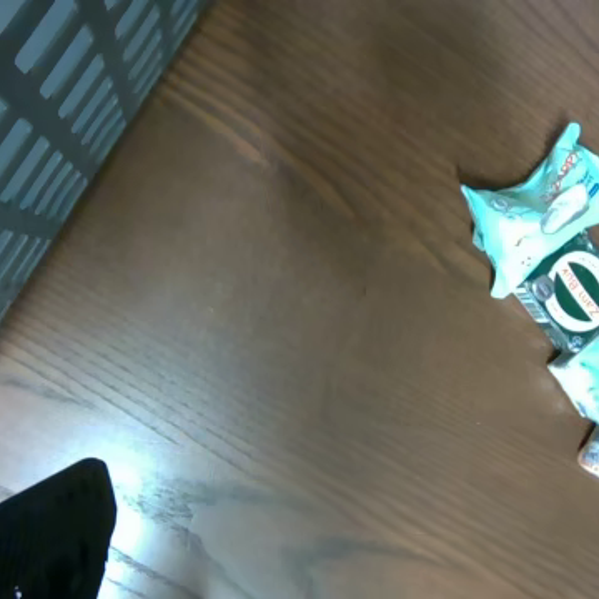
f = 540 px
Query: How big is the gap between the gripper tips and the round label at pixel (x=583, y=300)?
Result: 32.0 centimeters, roughly.
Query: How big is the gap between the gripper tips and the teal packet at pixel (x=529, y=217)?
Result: 29.5 centimeters, roughly.
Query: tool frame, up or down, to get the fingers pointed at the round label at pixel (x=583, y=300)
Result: To aim directly at the round label at pixel (x=583, y=300), the end effector must shift, in its own frame, down.
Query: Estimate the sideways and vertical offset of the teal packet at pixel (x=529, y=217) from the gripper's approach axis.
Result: Move the gripper 10.5 centimeters to the right and 3.5 centimeters down.
